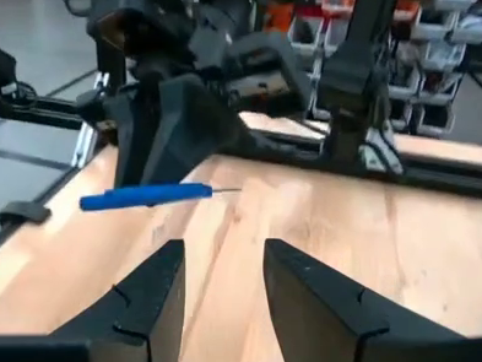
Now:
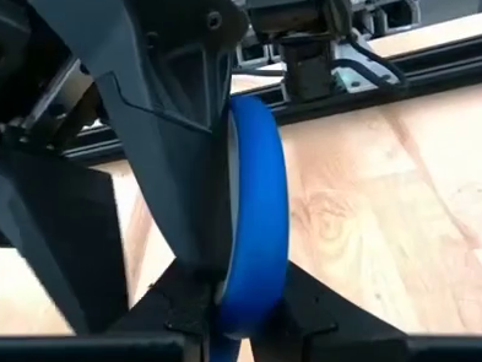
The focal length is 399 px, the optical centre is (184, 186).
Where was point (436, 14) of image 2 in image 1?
[467, 127]
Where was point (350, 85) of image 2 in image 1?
[369, 161]
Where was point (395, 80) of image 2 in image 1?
[400, 170]
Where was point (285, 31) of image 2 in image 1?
[339, 106]
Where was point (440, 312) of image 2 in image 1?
hidden
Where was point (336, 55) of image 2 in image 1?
[367, 137]
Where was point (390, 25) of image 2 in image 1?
[425, 121]
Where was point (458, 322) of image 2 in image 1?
hidden
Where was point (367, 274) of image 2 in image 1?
hidden
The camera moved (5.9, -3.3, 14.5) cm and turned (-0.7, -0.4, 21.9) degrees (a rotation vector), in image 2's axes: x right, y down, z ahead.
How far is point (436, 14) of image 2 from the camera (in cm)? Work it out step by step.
Same point in image 1: (467, 127)
Lens distortion: small
With the camera's turn undone = (467, 127) rotated by (0.7, 0.4, -21.9) degrees = (428, 19)
Disparity in x = 428 − 436 = -8 px, too small to triangulate
Depth by eye ≈ 251.1 cm
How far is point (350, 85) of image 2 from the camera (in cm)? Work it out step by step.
Same point in image 1: (369, 161)
Lens distortion: small
With the camera's turn undone = (369, 161) rotated by (0.7, 0.4, -21.9) degrees = (349, 88)
Disparity in y = 88 − 85 = 3 px, too small to triangulate
Depth by eye ≈ 42.2 cm
